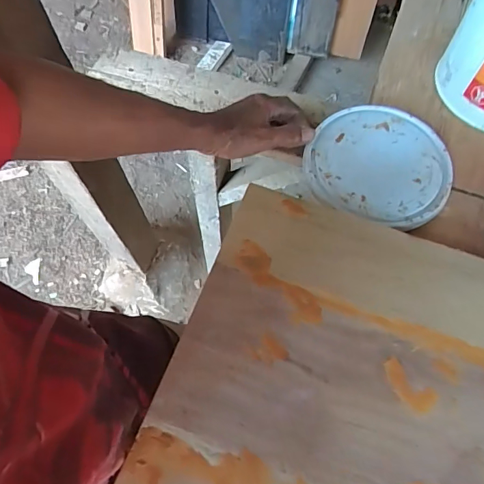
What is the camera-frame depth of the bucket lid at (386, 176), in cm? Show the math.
Edges: (301, 167), (453, 167)
Physical span across the line of sight: about 18.4 cm
Span in the image = 453 - 301 = 152 px
Focal length: about 410 px
Depth = focal length * physical span / span in the image = 410 * 18.4 / 152 = 49.6 cm
